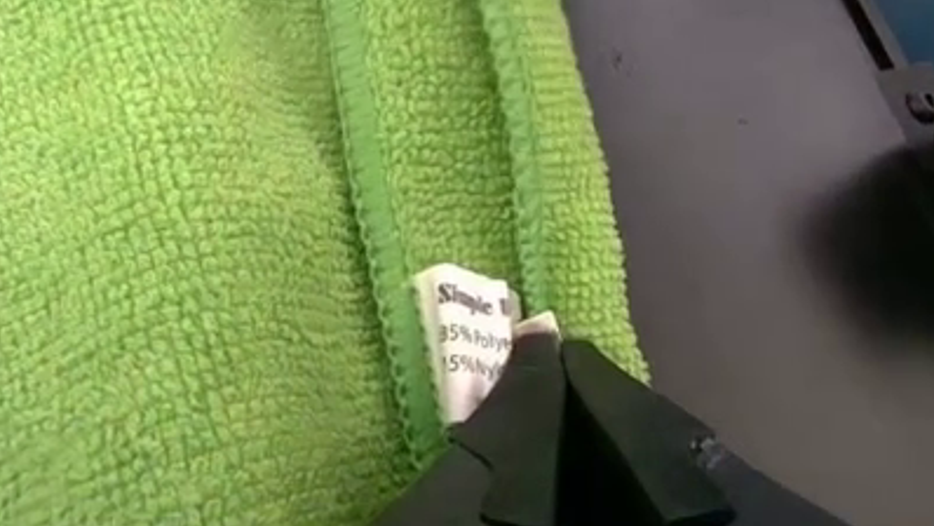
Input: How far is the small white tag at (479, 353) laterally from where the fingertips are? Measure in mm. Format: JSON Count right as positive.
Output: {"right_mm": -11}
